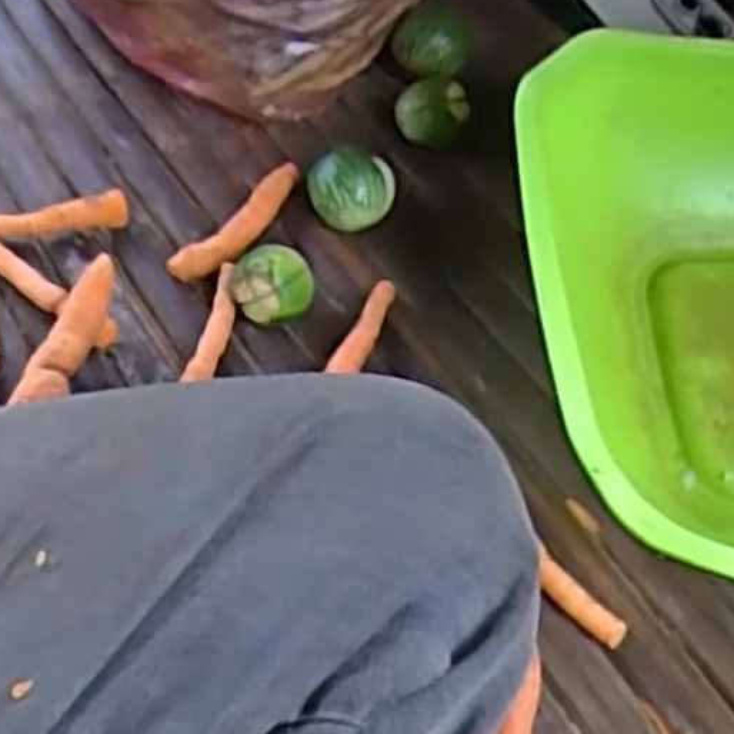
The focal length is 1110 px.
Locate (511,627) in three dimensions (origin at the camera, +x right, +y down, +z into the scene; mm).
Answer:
(43, 77, 348)

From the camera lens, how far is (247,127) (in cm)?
61.7

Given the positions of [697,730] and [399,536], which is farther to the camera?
[697,730]

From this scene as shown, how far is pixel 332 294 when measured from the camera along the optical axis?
56.8 centimetres

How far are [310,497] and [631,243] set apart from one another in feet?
1.015

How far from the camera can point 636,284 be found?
1.897 ft

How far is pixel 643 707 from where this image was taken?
46.5cm

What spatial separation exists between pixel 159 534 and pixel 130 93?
398 millimetres

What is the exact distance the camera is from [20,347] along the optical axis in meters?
0.545

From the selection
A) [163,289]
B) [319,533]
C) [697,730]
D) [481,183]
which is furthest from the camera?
[481,183]

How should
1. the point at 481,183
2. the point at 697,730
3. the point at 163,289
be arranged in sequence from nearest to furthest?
the point at 697,730 < the point at 163,289 < the point at 481,183

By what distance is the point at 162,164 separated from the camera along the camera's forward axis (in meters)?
0.612

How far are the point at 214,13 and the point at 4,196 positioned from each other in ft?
0.505

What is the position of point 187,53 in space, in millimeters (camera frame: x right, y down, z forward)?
(-98, -173, 592)

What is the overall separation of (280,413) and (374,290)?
0.200m

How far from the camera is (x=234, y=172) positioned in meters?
0.606

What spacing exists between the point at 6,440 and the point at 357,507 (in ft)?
0.375

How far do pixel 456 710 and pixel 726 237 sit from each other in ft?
1.140

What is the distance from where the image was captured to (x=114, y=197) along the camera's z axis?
57.0 cm

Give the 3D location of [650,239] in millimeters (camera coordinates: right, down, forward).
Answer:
(145, -67, 583)

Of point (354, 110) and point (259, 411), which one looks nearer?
point (259, 411)

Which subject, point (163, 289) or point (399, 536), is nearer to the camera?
point (399, 536)

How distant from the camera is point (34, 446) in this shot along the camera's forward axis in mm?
346
